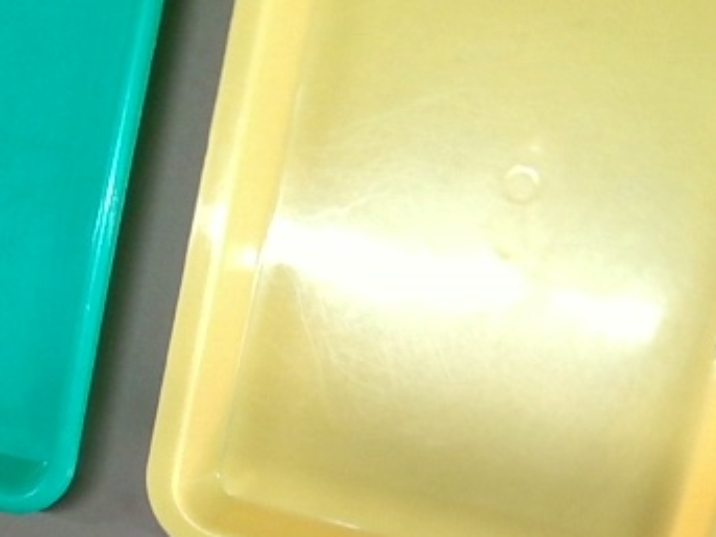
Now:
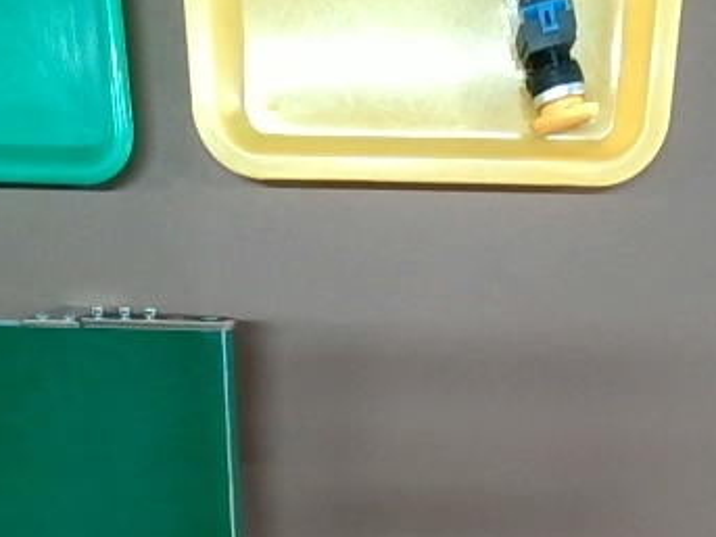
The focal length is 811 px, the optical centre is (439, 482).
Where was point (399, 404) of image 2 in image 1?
out of view
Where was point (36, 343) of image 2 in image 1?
out of view
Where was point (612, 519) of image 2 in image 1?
out of view
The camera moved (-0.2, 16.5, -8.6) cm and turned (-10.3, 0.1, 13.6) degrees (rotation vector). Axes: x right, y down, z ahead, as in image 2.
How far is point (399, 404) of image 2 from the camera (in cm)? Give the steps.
Same point in image 1: out of view, so can't triangulate
Estimated depth ≈ 52.7 cm
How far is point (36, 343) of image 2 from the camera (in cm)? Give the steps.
Same point in image 1: out of view, so can't triangulate
Estimated depth ≈ 44.3 cm
